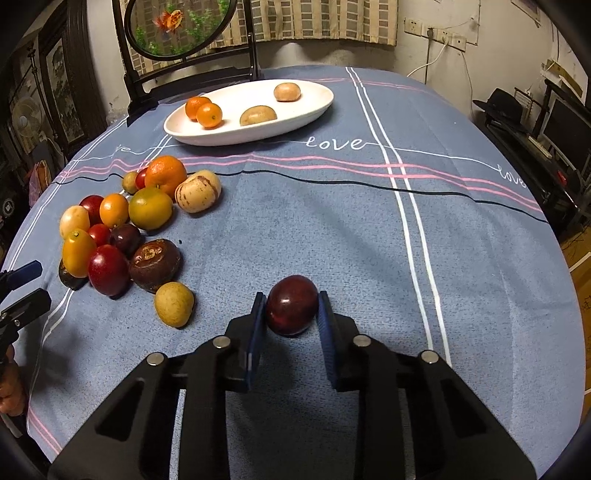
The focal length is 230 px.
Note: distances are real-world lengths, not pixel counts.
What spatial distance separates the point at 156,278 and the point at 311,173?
6.16 inches

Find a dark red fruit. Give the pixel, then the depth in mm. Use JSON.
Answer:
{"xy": [291, 304], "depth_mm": 105}

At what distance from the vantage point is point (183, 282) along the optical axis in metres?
0.146

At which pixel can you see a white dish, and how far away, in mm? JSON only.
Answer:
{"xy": [221, 134], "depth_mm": 213}

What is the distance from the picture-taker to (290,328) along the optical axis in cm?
10.7

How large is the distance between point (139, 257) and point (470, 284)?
238 millimetres

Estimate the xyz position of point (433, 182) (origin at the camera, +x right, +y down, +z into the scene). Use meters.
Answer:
(0.132, -0.055, 0.180)

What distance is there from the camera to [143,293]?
140 mm

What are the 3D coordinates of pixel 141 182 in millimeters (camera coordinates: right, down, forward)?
(-164, -64, 200)

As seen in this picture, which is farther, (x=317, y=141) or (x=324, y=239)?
(x=317, y=141)

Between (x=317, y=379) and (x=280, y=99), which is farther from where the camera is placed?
(x=280, y=99)

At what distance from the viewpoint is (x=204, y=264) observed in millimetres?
153

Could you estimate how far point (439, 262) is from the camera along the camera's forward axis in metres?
0.136

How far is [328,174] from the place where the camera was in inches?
7.84

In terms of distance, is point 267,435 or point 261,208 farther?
point 261,208

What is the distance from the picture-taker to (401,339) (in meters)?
0.108

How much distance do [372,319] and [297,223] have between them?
8.5 centimetres

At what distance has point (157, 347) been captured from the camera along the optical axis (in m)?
0.116

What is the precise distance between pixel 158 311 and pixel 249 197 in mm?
117
